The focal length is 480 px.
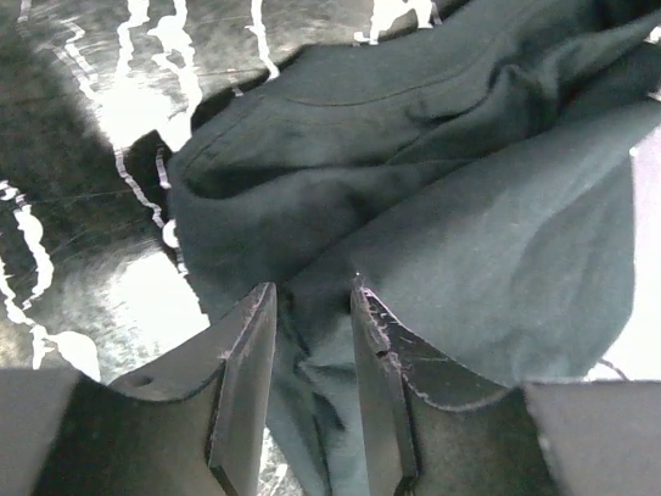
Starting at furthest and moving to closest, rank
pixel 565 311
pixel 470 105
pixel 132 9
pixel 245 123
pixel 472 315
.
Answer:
pixel 565 311, pixel 472 315, pixel 470 105, pixel 245 123, pixel 132 9

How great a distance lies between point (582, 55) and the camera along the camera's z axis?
0.747ft

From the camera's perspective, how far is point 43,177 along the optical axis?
0.133 m

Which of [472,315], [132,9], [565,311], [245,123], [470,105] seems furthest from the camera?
[565,311]

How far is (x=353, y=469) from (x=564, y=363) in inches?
6.11

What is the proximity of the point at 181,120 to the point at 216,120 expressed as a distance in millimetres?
11

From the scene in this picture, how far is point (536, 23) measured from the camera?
22.3 centimetres

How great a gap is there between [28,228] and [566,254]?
261mm

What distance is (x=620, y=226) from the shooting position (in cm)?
28.8

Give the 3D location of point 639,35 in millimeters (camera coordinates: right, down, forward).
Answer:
(153, -105, 233)

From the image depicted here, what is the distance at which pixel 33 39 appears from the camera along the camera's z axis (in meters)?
0.122

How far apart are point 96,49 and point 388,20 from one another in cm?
10.9

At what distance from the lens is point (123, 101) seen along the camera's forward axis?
0.456ft

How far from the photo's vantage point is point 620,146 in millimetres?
221

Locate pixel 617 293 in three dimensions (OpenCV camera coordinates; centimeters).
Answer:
(18.5, 2.9, 30.7)

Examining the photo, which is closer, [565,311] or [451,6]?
[451,6]

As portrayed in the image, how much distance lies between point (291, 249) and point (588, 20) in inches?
7.86

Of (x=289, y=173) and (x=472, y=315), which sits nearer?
(x=289, y=173)

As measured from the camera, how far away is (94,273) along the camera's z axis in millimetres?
151

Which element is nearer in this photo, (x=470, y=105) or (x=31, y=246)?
(x=31, y=246)

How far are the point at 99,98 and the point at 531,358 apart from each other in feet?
0.840

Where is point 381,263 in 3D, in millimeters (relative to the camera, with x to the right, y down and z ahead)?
(18, 6, 169)

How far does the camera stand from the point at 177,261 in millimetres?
167
